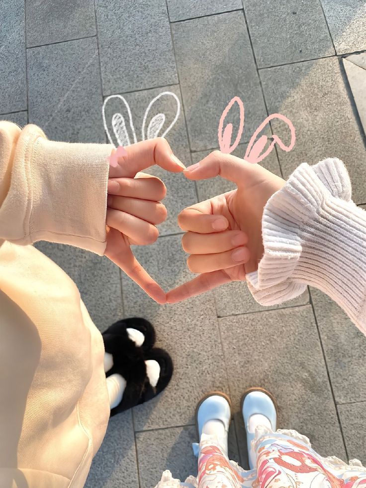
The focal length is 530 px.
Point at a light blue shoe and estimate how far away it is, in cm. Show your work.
Location: (257, 407)
Endpoints: (250, 468), (260, 388)
Span in the image = sqrt((260 - 250)^2 + (468 - 388)^2) = 81 px
Actual span: about 19.0 cm
Distance from the camera = focal length * actual span / span in the image = 530 * 19.0 / 81 = 124.3 cm
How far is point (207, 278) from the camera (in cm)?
96.8
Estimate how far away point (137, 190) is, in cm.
82.8
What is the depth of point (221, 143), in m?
1.401
